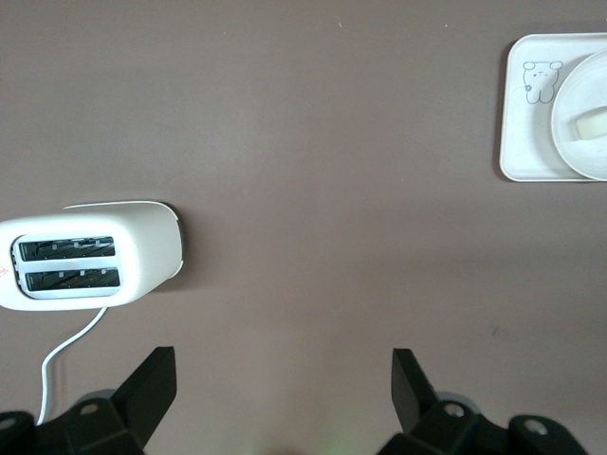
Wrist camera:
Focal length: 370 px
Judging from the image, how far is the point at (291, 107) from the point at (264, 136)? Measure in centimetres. Somewhere around 6cm.
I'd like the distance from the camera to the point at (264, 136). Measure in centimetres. Estimated at 60cm.
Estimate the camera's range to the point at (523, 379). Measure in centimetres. Around 66cm.
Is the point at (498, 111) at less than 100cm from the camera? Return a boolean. true
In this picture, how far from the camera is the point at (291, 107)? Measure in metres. About 0.59m from the camera.
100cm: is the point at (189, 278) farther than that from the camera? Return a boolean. false
